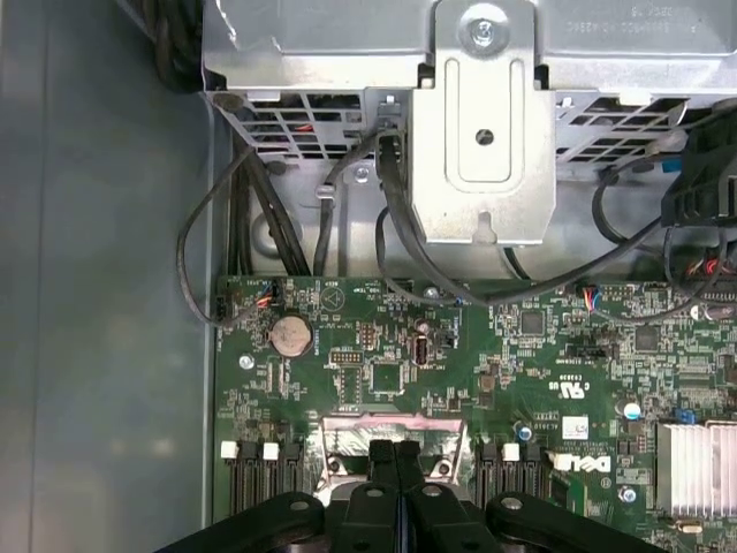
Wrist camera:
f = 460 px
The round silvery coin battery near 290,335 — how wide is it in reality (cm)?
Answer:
2.0 centimetres
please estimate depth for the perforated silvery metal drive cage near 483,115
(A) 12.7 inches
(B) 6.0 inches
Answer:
B
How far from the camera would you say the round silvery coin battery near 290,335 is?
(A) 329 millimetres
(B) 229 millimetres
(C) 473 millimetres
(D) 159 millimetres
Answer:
B
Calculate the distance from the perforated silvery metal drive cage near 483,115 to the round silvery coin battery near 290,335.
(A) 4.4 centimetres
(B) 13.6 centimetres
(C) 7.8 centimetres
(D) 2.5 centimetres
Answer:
B
